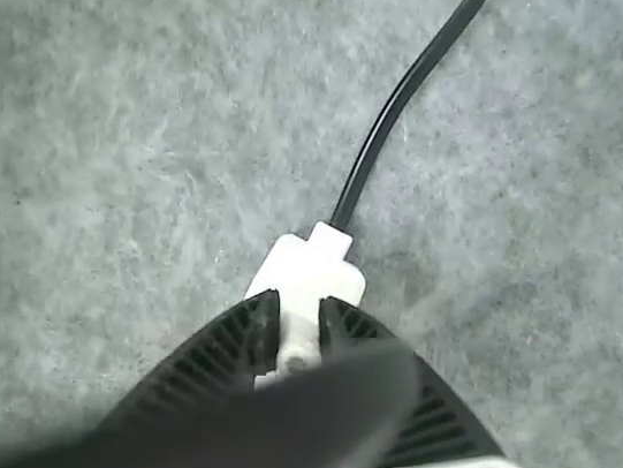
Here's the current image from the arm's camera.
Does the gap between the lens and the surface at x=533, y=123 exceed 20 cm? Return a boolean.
false

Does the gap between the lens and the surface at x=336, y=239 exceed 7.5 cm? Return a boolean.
true

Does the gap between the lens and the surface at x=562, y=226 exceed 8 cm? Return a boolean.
true

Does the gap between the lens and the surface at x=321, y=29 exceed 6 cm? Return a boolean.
true

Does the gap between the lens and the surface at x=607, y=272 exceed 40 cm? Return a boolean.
false

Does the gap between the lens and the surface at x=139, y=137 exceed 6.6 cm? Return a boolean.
true

